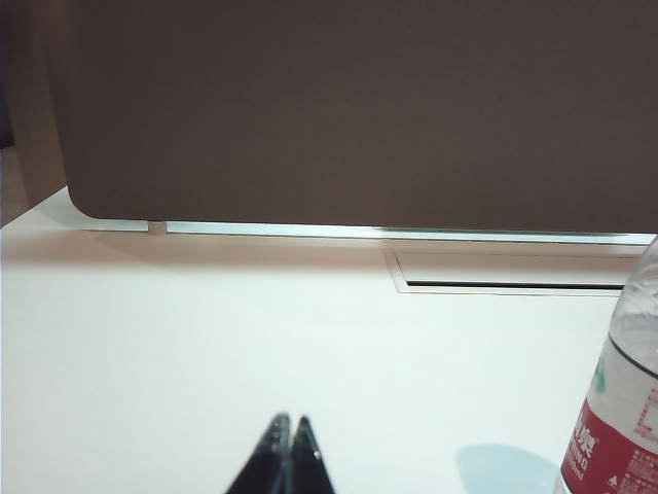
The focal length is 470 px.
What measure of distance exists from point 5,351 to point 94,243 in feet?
0.730

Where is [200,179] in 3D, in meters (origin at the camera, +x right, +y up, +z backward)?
(-0.168, 0.084, -0.574)

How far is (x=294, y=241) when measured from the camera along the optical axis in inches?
24.54

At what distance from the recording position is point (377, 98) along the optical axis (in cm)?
53.5

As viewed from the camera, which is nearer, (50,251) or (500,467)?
(500,467)

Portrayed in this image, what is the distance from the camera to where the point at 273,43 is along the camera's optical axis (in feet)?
1.645

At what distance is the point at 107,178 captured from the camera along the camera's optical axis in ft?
1.866

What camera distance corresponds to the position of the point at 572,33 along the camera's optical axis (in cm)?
51.0

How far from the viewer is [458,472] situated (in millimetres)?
299

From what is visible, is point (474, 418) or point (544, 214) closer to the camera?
point (474, 418)

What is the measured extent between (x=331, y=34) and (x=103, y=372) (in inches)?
15.45

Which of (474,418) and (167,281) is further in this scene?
(167,281)

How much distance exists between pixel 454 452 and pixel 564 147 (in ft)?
1.376

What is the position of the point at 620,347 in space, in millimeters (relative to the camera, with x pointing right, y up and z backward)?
(125, -44, -207)

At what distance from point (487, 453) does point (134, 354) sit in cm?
28.4

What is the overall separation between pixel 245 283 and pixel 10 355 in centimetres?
21.6

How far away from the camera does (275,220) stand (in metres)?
0.607

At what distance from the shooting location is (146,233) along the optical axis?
0.622 meters

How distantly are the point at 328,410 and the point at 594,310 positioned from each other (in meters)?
0.326

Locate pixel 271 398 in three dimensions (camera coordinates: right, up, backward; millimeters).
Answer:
(-49, -113, -351)

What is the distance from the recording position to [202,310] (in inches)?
18.02
